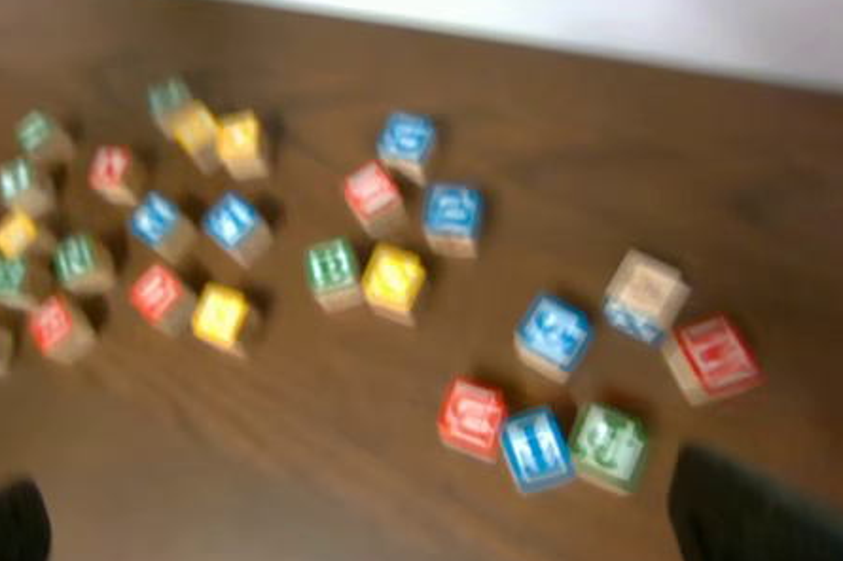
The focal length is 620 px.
If the gripper moves 300 mm in the direction it points, is it still short of the block at (709,355), or not? Return a boolean. False
Looking at the image, is the block at (709,355) situated on the gripper's left or right? Right.
